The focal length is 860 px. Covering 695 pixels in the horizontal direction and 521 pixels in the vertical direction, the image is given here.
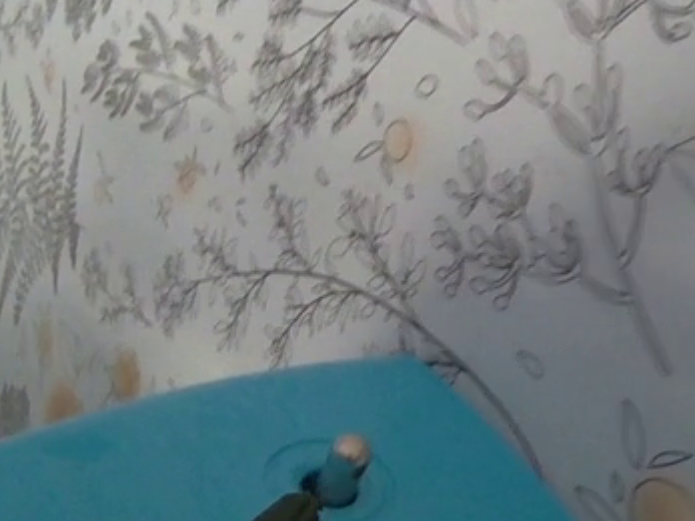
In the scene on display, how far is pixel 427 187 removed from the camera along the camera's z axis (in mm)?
174

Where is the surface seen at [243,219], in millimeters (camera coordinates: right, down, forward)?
(-25, -11, 234)

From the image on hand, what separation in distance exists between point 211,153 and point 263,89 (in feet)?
0.098

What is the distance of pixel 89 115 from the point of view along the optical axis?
12.80 inches

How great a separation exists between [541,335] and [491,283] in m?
0.016

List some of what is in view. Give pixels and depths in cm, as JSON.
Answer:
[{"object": "small knob", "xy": [339, 461], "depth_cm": 14.3}]

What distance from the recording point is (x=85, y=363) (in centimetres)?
31.8

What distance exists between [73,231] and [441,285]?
7.80 inches

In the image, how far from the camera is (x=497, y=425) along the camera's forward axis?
15.6 centimetres

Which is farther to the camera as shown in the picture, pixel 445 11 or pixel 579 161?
pixel 445 11

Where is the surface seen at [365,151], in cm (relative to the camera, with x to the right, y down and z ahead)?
(0.5, -2.4, 19.2)

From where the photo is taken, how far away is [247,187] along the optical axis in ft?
0.763

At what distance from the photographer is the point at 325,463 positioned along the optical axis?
0.146 metres

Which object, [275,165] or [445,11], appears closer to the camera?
[445,11]

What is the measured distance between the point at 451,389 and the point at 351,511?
0.037 m

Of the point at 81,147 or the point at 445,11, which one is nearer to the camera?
the point at 445,11

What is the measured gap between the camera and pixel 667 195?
0.415 feet

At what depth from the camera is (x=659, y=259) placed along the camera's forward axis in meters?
0.128
